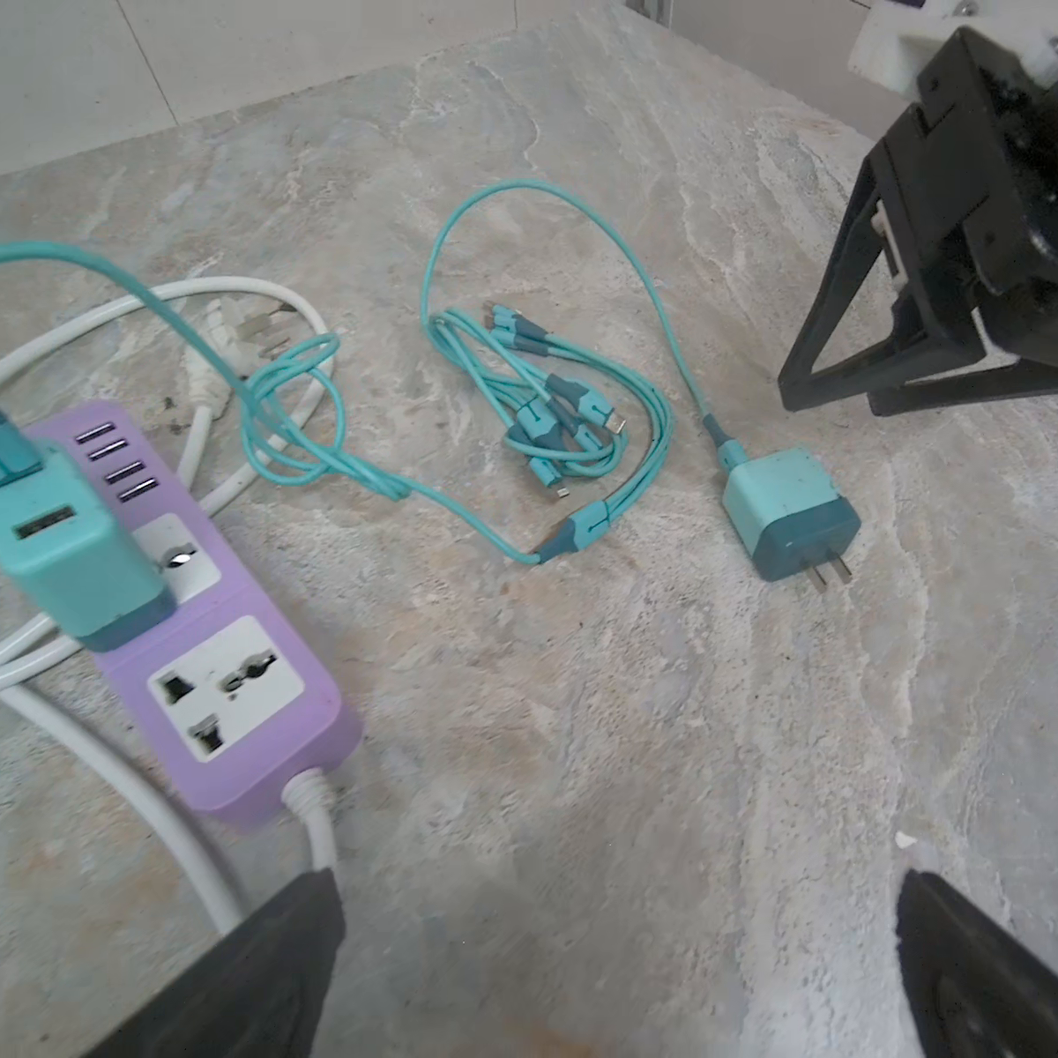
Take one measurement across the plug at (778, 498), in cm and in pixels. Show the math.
Physical span ≈ 4.5 cm
Edges: (733, 523), (827, 473)
Span in the image = √((827 - 733)² + (523 - 473)²) = 106 px
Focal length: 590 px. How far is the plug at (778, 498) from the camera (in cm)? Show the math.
Distance from the camera = focal length × physical span / span in the image = 590 × 4.5 / 106 = 25.0 cm
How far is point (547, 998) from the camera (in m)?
0.180
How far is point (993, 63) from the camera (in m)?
0.149
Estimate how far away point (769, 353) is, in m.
0.332
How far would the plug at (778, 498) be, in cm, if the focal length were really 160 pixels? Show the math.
Distance from the camera = focal length × physical span / span in the image = 160 × 4.5 / 106 = 6.8 cm
